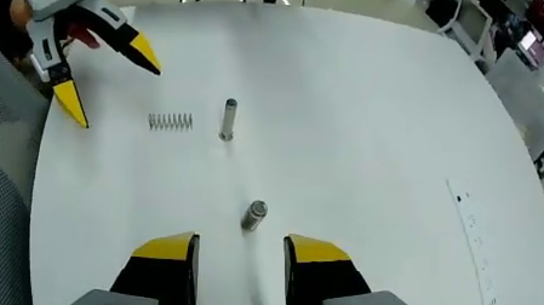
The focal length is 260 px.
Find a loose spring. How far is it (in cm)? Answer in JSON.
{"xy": [170, 121], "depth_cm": 29.9}
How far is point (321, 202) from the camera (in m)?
0.267
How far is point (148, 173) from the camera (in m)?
0.260
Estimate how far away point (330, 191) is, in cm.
27.5
